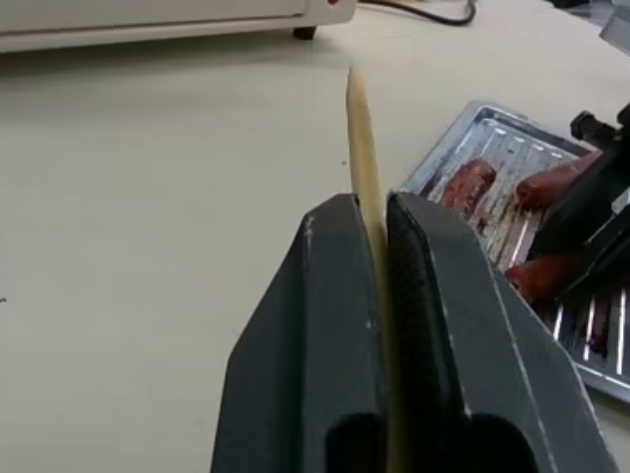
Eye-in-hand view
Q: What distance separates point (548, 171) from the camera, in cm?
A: 35.3
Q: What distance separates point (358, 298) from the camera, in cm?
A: 7.0
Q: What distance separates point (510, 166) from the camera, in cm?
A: 38.2
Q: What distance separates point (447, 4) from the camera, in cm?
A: 72.3
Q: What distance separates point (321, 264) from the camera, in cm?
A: 7.4
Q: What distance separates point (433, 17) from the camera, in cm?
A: 64.2
